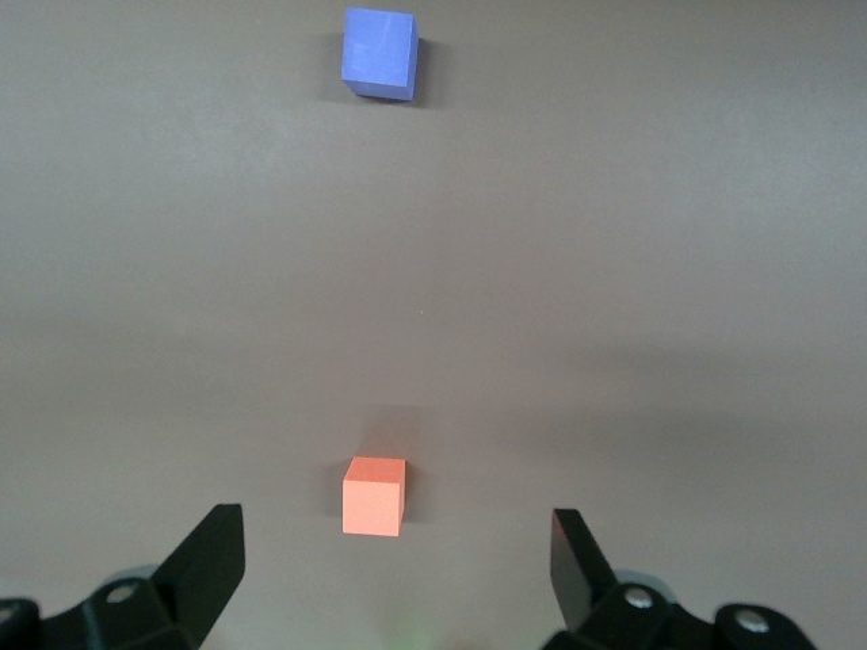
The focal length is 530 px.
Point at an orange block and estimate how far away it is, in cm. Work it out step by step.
Pixel: (374, 481)
Edges: (371, 533), (375, 458)
Apparent size = sqrt((375 - 371)**2 + (533 - 458)**2) = 75 px
Actual size ~ 8.2 cm
Distance = focal length * actual size / apparent size = 530 * 8.2 / 75 = 57.9 cm
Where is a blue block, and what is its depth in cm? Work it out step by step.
Pixel: (381, 39)
Edges: (342, 50), (416, 57)
Apparent size = sqrt((416 - 342)**2 + (57 - 50)**2) = 74 px
Actual size ~ 6.7 cm
Distance = focal length * actual size / apparent size = 530 * 6.7 / 74 = 48.0 cm
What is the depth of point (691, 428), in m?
0.590
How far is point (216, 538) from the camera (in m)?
0.131
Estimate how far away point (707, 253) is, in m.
0.549
